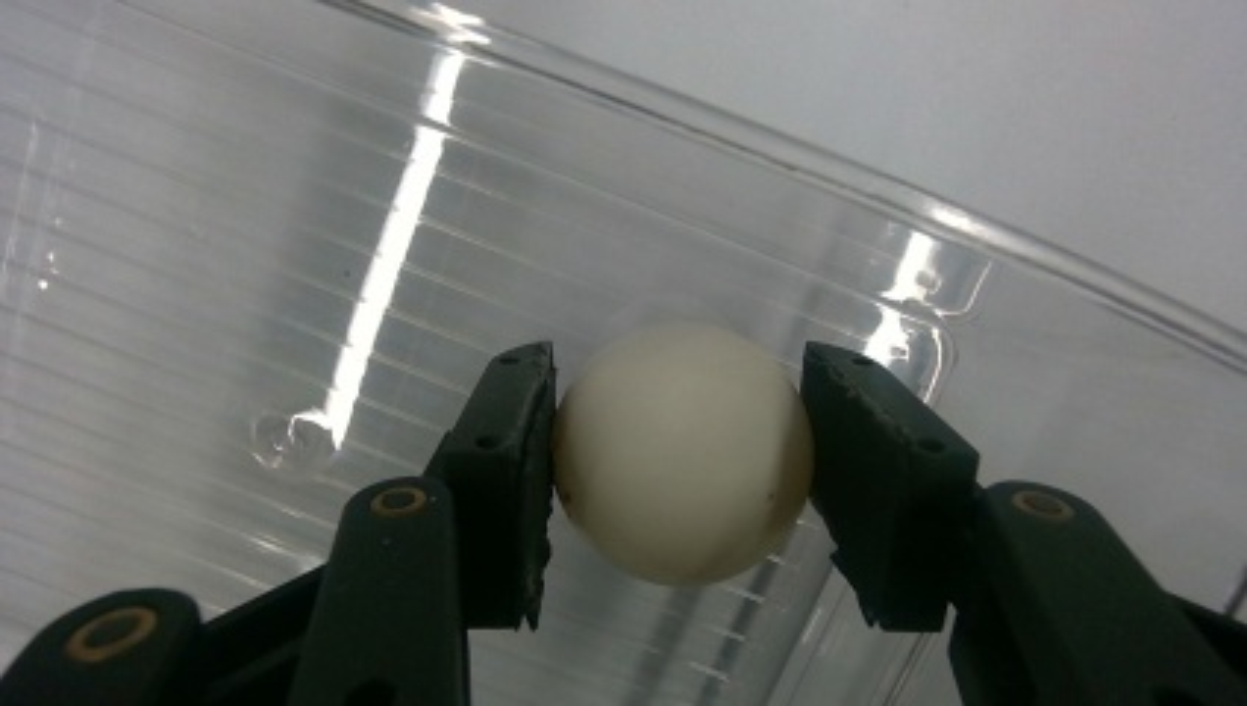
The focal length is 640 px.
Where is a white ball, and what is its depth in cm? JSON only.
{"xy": [683, 448], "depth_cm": 7.6}
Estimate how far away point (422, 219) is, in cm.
14.1
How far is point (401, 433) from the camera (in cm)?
15.0
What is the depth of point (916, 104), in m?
0.133
